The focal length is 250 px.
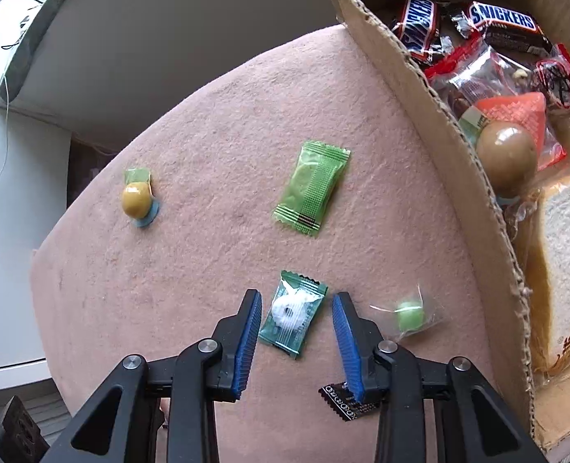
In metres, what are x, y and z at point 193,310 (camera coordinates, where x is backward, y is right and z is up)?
(-0.154, -0.060, -0.051)

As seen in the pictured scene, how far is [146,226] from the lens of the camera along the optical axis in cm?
17.3

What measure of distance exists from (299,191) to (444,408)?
0.116 metres

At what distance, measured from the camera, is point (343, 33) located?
130 millimetres

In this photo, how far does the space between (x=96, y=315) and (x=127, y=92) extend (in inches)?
24.39

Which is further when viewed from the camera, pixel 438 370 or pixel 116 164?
pixel 116 164

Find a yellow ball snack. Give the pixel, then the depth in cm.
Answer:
(135, 199), 15.9 cm

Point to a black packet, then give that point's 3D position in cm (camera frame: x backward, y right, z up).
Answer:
(345,402), at (-11.4, 3.2, -9.4)

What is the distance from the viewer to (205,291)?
151mm

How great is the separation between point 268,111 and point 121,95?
66.2 centimetres

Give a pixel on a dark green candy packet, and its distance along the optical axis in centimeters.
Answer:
[291,320], 12.7 centimeters

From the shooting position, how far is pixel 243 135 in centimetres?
14.8

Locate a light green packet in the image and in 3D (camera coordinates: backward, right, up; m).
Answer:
[312, 188], at (-0.126, 0.014, 0.022)

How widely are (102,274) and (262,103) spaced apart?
0.683 ft

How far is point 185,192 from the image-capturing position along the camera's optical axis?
0.527 ft

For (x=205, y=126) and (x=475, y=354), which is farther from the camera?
(x=205, y=126)

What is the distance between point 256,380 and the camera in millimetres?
136

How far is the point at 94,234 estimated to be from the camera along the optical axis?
0.203 metres

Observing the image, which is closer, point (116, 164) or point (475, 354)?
point (475, 354)

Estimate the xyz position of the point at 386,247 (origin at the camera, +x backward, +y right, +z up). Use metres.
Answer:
(-0.117, 0.049, -0.008)

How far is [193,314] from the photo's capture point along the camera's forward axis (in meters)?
0.154
